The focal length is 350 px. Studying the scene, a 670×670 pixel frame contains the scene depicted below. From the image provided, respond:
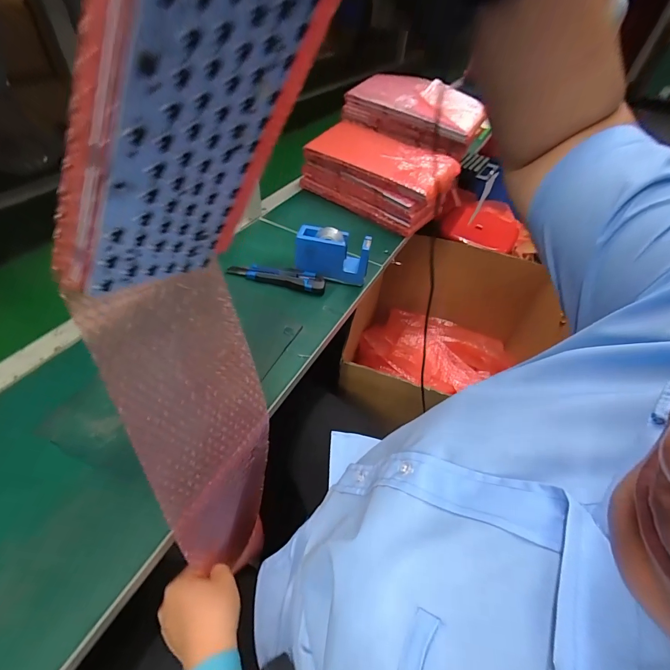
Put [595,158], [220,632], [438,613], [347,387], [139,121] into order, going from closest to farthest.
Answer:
[438,613] → [139,121] → [595,158] → [220,632] → [347,387]

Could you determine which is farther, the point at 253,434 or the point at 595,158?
the point at 253,434

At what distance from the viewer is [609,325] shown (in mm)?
241

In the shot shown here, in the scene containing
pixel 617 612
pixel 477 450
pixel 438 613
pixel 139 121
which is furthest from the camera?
pixel 477 450

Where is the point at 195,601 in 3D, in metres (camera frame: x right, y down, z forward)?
(-0.148, 0.284, 0.373)

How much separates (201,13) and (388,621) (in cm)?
32.1

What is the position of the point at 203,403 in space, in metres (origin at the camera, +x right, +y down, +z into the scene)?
(-0.140, 0.073, 0.371)

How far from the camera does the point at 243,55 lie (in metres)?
0.211

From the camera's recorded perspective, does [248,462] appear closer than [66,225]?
No

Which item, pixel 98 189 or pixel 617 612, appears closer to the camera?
pixel 617 612

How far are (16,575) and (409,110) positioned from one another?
1.026m

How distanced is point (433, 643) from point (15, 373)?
0.560 meters

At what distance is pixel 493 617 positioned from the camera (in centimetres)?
16.1

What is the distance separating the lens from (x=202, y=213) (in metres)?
0.290

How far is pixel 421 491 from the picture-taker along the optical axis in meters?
0.226

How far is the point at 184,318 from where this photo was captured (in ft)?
1.178

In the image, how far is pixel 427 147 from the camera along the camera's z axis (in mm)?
834

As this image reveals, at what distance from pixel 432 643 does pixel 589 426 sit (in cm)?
14.1

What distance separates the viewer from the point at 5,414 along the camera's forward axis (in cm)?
41.8

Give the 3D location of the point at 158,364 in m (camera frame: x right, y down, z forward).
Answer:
(-0.169, 0.028, 0.334)

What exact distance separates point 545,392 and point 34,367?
1.950 ft

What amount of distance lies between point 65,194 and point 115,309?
104mm

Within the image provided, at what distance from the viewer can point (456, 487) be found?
0.217m
